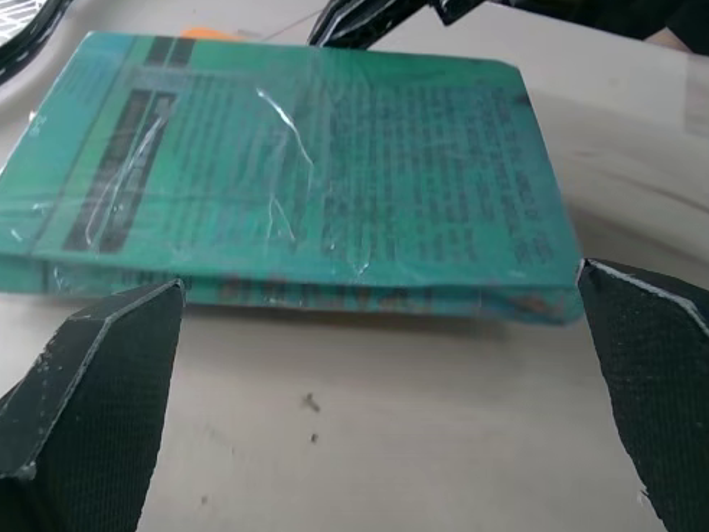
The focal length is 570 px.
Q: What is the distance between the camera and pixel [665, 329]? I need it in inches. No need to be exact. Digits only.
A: 3
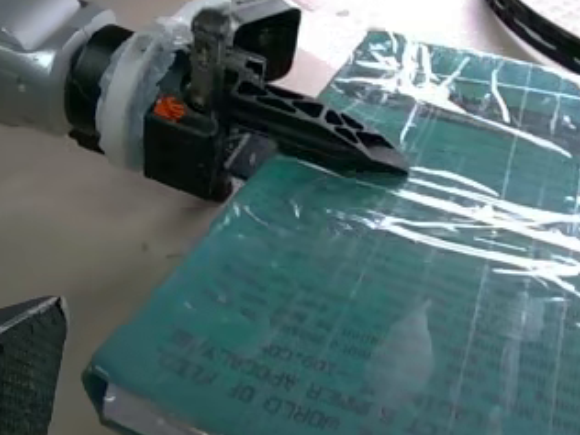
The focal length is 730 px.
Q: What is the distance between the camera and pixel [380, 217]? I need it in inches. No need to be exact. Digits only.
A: 10
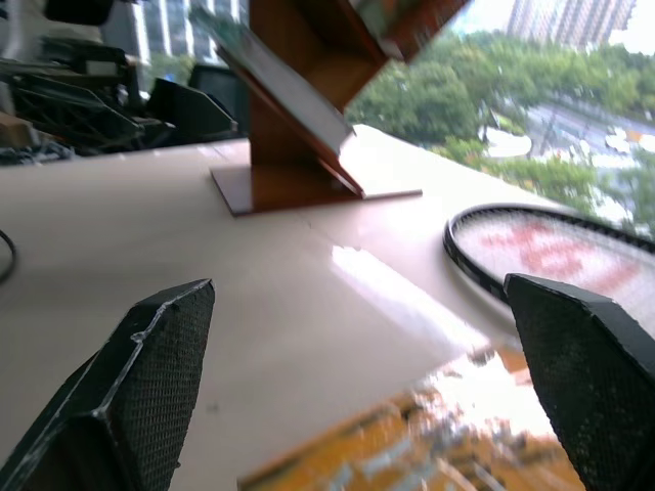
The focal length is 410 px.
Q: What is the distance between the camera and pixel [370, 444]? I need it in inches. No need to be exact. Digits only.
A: 8
